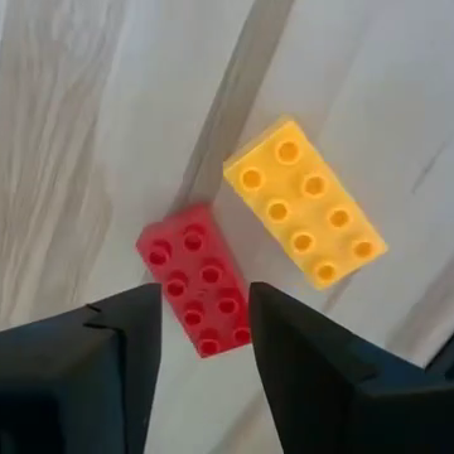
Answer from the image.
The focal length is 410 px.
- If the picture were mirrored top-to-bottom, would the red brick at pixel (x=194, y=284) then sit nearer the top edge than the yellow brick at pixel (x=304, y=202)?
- Yes.
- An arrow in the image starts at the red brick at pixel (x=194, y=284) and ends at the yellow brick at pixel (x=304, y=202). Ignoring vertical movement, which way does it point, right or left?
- Right.
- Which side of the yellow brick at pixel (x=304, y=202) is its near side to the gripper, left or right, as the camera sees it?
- Left.
